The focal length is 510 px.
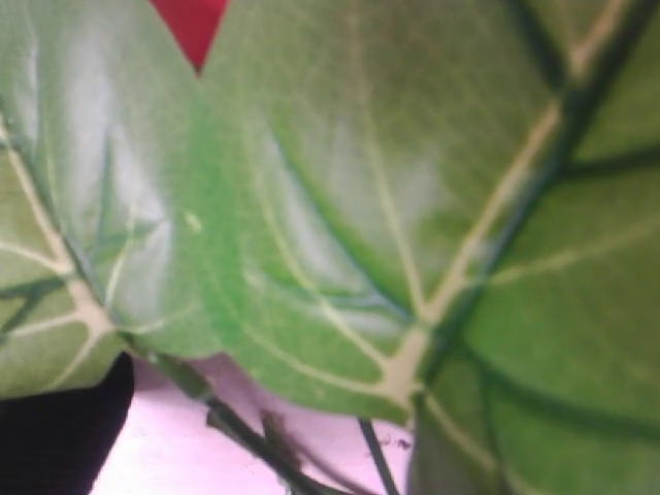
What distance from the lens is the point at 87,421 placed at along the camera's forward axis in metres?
0.10

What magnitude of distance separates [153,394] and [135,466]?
2.5cm

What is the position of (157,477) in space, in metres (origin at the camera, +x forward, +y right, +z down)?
(0.149, -0.050, 0.074)

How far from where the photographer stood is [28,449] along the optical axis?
0.08 m

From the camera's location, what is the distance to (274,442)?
14.6cm

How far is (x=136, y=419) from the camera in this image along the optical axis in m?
0.14

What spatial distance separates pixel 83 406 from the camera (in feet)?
0.33

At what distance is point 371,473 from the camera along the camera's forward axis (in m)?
0.15

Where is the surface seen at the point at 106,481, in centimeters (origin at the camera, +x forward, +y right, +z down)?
(14.8, -6.4, 7.4)

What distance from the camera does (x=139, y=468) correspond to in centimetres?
14.8

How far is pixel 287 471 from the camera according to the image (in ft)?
0.49

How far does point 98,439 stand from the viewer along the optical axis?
106mm

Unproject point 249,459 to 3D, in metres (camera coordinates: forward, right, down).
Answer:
(0.148, -0.023, 0.068)
